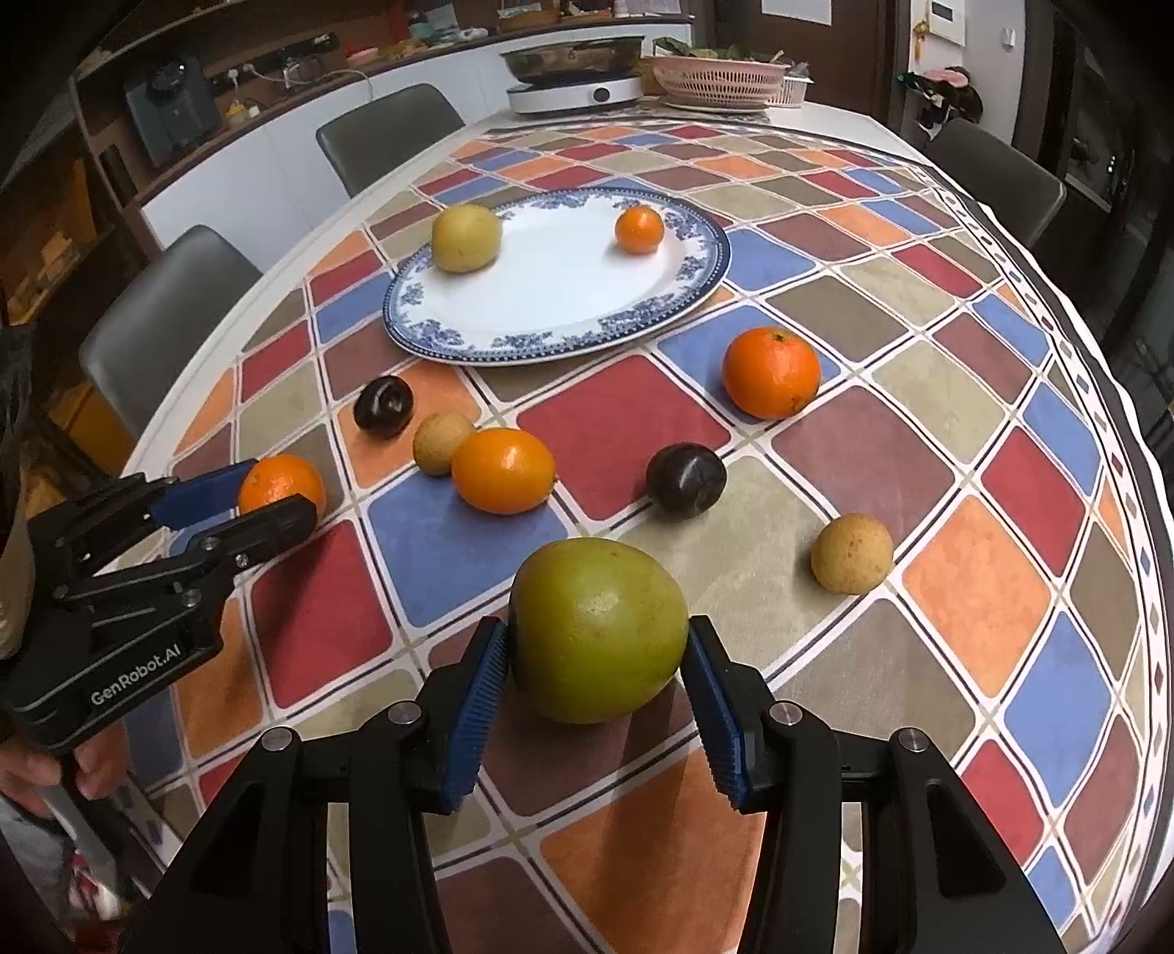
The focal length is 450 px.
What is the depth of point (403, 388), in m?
0.191
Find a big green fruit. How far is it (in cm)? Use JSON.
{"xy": [599, 627], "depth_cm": 9.6}
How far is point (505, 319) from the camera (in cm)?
22.9
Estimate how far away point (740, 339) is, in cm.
16.6
